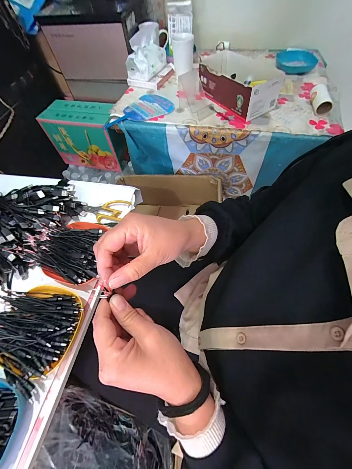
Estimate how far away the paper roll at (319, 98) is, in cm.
62.8
